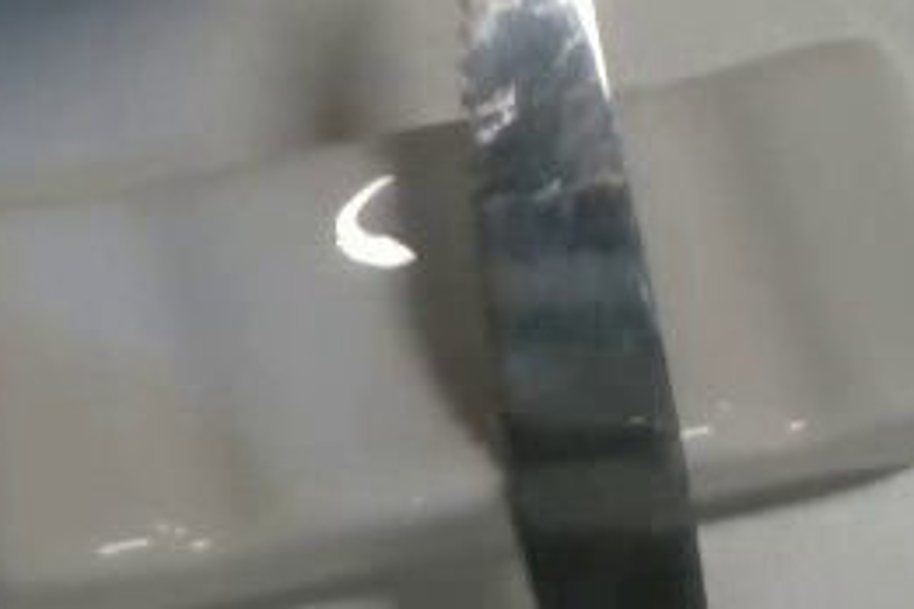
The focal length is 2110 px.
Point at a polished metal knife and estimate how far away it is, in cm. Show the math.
Location: (586, 407)
Edge pixels: (515, 521), (688, 494)
Size in the image = √((688 − 515)² + (521 − 494)²) = 175 px
Physical size ≈ 1.6 cm
Depth = focal length × physical size ÷ size in the image = 2110 × 1.6 ÷ 175 = 19.3 cm
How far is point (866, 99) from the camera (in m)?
0.214
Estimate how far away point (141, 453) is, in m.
0.202
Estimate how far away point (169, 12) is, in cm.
23.2
